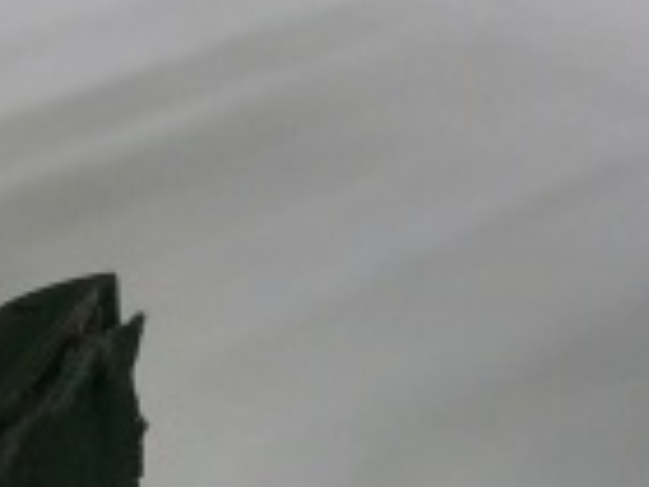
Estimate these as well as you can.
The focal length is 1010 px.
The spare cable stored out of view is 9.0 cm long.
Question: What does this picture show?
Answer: A dark, jagged-edged object pokes in at the lower left in front of a blurry, plain grey surface with soft diagonal bands of light and shade.

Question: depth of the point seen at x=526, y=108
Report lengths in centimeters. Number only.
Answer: 32.1

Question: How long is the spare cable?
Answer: 9.0 cm

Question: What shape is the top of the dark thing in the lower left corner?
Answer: Pointed and jagged

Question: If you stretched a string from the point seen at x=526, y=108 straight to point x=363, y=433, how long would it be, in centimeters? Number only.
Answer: 14.3

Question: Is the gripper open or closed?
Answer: Can't tell from this view

